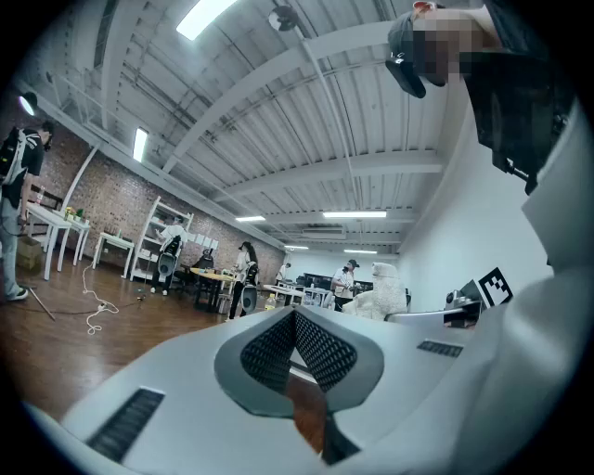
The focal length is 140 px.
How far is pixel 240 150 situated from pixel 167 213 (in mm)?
2650

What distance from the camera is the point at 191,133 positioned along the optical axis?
1.56 meters

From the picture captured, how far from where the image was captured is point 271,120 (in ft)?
5.51

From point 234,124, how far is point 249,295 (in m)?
2.93

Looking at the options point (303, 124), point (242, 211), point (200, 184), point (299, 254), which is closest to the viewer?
point (303, 124)

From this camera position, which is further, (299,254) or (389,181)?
(299,254)

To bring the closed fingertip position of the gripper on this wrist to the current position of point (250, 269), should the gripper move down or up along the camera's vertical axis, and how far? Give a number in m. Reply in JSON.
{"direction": "down", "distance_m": 0.575}

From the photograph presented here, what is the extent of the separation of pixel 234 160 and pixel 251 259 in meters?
2.08

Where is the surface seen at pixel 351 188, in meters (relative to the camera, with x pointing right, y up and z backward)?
(1.226, 1.011, -2.847)

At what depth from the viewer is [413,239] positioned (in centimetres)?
331.5

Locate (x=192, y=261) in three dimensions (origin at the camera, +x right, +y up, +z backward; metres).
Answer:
(-3.240, -0.830, -3.815)

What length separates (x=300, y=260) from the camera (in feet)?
18.87

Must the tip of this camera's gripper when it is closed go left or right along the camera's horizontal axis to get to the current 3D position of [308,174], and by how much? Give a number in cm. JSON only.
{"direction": "right", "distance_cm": 23.0}

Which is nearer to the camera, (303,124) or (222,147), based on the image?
(303,124)

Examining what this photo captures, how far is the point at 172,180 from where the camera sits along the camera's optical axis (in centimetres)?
300.7

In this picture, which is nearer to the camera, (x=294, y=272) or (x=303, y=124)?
(x=303, y=124)

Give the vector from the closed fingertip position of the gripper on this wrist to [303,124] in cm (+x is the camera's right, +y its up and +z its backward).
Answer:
(12.0, 163.5, -158.6)

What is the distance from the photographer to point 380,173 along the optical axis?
1826 millimetres

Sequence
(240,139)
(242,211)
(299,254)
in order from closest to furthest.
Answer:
(240,139)
(242,211)
(299,254)

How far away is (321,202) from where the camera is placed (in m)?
3.68

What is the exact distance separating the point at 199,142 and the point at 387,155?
3372 mm

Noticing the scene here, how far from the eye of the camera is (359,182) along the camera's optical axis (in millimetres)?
2594

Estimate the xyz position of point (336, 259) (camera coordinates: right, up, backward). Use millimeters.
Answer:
(1563, -920, -5118)

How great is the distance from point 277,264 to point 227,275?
3299 millimetres

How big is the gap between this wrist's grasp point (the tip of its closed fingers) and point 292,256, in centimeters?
588.2

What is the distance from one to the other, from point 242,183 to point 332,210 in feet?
8.39

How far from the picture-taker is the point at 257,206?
15.200 feet
